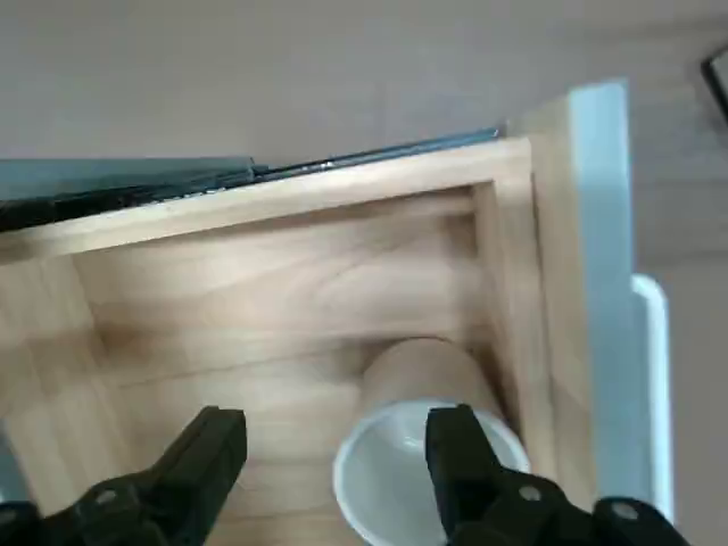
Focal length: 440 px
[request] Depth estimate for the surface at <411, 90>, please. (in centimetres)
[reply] 41
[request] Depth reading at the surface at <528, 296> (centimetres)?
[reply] 18
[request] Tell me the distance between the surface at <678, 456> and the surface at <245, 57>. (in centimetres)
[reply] 61
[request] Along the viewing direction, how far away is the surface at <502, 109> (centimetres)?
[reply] 40
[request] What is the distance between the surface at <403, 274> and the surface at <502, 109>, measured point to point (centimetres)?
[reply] 22
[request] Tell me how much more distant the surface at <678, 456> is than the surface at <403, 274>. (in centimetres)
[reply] 20
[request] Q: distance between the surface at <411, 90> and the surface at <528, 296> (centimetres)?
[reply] 29
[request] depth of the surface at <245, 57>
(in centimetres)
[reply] 41
